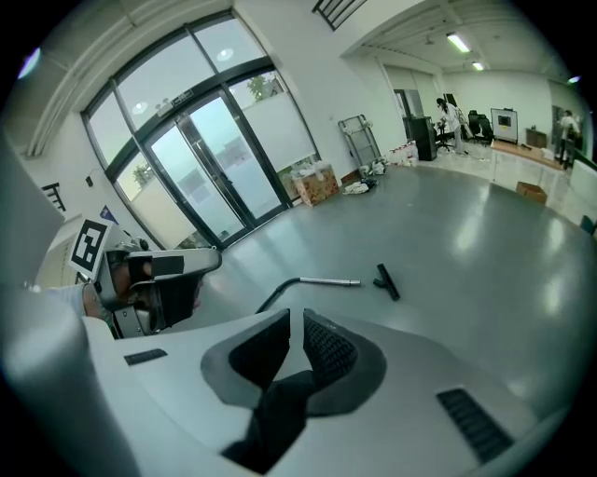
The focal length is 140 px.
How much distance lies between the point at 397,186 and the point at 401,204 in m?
0.514

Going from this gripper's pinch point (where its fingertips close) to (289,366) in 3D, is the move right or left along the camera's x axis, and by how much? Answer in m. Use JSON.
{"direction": "left", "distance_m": 0.043}

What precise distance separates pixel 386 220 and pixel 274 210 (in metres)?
1.875

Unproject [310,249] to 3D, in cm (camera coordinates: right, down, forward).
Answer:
(12.5, 6.7, 145.2)

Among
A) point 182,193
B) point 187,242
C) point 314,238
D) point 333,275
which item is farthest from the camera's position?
point 187,242

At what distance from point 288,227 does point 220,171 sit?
56.79 inches

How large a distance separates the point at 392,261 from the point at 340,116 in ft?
8.249

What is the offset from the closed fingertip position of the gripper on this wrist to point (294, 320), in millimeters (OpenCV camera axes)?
(-19, 490, 798)

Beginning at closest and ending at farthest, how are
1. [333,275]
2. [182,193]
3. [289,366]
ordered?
[289,366] → [333,275] → [182,193]

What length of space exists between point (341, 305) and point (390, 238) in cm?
71.1

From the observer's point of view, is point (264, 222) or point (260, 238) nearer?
point (260, 238)

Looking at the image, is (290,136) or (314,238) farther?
(290,136)

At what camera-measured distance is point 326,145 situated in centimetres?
210.3

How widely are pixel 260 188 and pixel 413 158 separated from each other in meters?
2.934

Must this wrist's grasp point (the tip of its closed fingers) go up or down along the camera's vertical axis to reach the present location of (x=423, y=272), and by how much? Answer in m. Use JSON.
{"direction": "down", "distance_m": 0.141}

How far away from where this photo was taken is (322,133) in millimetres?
1987

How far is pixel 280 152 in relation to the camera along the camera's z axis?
2.153 m

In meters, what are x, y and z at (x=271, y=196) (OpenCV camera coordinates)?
(-0.469, -0.837, 2.423)

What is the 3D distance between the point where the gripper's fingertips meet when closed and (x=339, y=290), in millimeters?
943

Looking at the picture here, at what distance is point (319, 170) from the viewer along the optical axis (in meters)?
2.049

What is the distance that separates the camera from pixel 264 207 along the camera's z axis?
8.081 ft

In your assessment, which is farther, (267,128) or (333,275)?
(267,128)

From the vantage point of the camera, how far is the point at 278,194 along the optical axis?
2433 mm

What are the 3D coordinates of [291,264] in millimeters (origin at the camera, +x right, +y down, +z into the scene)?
(-66, 214, 1394)

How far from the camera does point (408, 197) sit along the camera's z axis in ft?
4.500

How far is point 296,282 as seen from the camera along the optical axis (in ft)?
3.862

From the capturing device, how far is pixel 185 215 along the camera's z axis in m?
2.001
